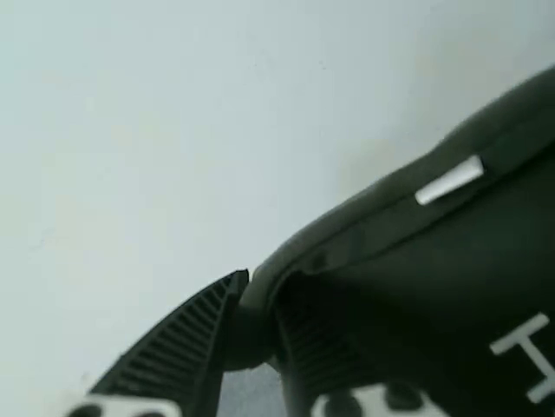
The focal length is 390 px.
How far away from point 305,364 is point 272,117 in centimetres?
17.9

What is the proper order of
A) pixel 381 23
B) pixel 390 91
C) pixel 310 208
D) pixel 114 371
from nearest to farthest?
pixel 114 371 < pixel 381 23 < pixel 390 91 < pixel 310 208

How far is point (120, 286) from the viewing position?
30.3 centimetres

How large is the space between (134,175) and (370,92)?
15.8 centimetres

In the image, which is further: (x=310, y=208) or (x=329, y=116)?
(x=310, y=208)

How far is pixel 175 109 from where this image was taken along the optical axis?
0.768ft

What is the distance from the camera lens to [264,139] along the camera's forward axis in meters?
0.250

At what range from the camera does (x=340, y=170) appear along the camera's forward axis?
27.3cm

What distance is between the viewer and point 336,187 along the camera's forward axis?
28.0 cm

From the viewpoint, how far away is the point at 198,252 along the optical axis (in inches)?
11.65

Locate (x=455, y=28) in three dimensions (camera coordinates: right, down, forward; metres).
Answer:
(0.106, -0.106, 0.231)

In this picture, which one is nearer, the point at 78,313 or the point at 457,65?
the point at 457,65

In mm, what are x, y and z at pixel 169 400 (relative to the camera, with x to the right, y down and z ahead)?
(-22, 39, 79)

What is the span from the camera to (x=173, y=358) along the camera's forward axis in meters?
0.090

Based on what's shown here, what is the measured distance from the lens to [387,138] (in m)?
0.264

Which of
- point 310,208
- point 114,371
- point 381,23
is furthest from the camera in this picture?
point 310,208

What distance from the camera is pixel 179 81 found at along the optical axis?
228 millimetres

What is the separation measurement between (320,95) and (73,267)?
213 millimetres

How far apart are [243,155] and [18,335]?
23.8 centimetres

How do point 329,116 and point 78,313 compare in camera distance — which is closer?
point 329,116

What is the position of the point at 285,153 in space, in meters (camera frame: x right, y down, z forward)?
(0.006, -0.037, 0.258)

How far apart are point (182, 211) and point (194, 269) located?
0.057 metres

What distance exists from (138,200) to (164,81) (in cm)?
8.0
